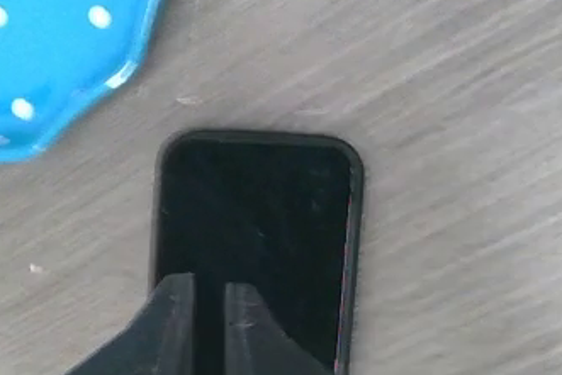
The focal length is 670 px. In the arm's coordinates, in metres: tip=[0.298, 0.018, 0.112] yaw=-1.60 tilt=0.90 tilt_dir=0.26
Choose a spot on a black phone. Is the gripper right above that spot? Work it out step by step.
Black phone: pixel (258, 209)
Spot straight below the gripper: (295, 264)
Gap right in the picture ≈ -0.014 m
Gap up in the picture ≈ 0.020 m
Picture right, in the arm's axes = (cos(yaw), sin(yaw)) = (cos(-1.60), sin(-1.60)) = (-0.029, -1.000)
Picture up, in the arm's axes = (-sin(yaw), cos(yaw)) = (1.000, -0.029)
Move = gap right * picture right + gap up * picture up = -0.014 * (-0.029, -1.000) + 0.020 * (1.000, -0.029) = (0.020, 0.013) m
Goal = tip + move = (0.298, 0.018) + (0.020, 0.013) = (0.318, 0.031) m
Length of the move = sqrt(0.020^2 + 0.013^2) = 0.024 m
Lined up (within 0.02 m)? 0.024 >= 0.02, so no
